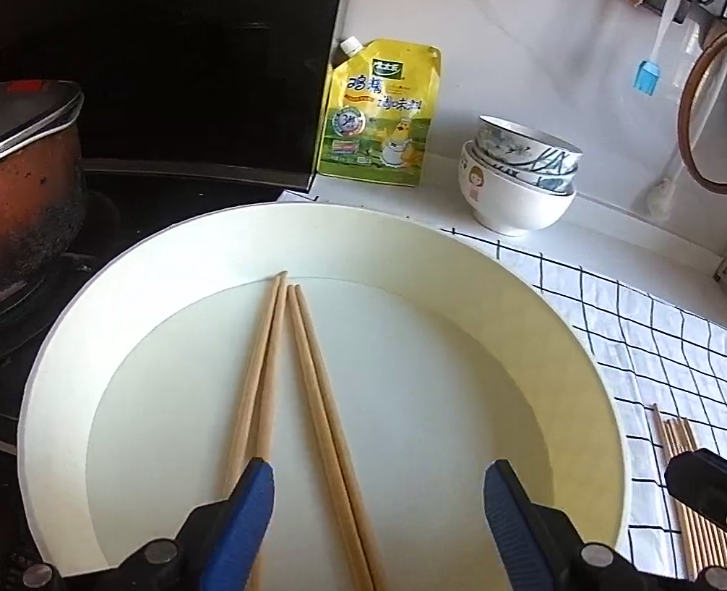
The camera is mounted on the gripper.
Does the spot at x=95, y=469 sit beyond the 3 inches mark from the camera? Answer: Yes.
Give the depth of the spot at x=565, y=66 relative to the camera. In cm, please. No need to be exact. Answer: Looks like 45 centimeters.
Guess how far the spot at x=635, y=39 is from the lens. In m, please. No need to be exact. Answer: I'd estimate 0.40 meters.
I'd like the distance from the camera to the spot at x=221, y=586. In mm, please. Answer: Around 69 millimeters.
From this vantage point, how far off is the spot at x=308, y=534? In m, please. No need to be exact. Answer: I'd estimate 0.18 meters.
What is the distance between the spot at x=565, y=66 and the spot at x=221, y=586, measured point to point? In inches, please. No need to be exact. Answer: Around 23 inches, point to point.
